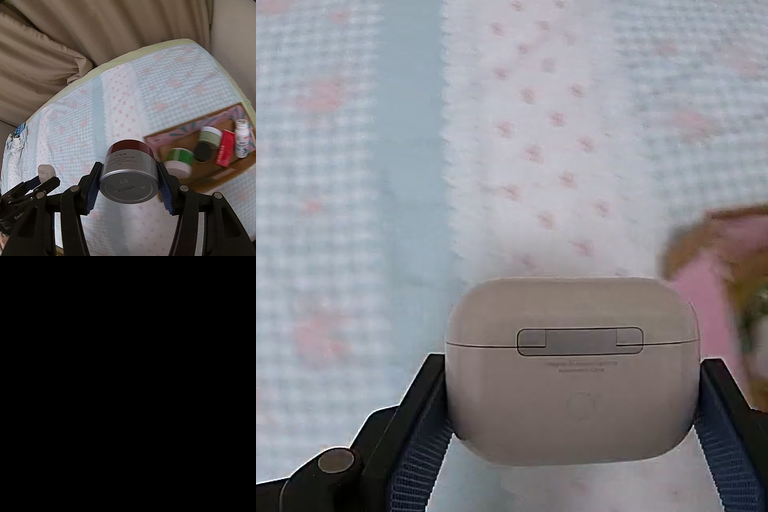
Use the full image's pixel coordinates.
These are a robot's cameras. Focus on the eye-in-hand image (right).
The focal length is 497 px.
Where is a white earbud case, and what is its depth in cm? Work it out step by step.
Location: (573, 365)
Opposite edges: (445, 372), (699, 372)
Apparent size = 699 − 445 = 254 px
True size ≈ 5.2 cm
Depth = focal length × true size / apparent size = 497 × 5.2 / 254 = 10.2 cm
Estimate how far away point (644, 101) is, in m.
0.458
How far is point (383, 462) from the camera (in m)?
0.075
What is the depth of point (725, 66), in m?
0.494
